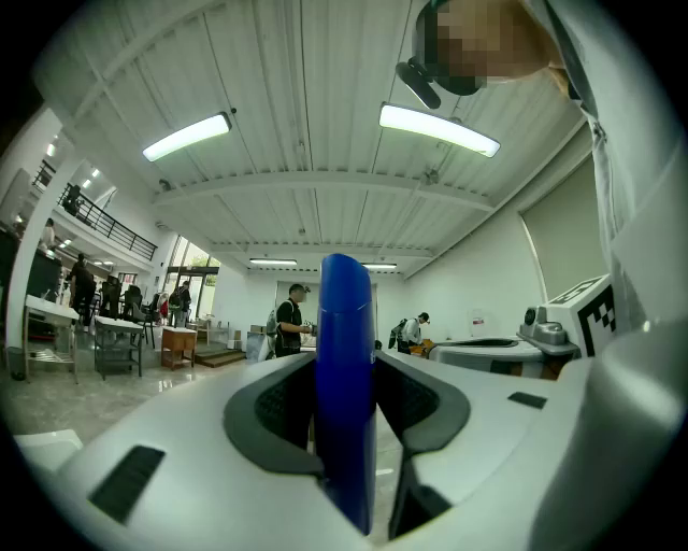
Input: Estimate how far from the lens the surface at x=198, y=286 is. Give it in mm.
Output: 4686 mm.
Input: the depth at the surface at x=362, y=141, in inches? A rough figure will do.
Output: 54 in.
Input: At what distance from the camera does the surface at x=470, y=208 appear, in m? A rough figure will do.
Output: 2.20 m.
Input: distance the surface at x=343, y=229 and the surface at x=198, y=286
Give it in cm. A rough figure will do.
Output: 566 cm.
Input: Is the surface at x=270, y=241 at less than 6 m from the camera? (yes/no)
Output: Yes.
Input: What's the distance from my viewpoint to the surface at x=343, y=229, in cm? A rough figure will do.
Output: 303 cm.
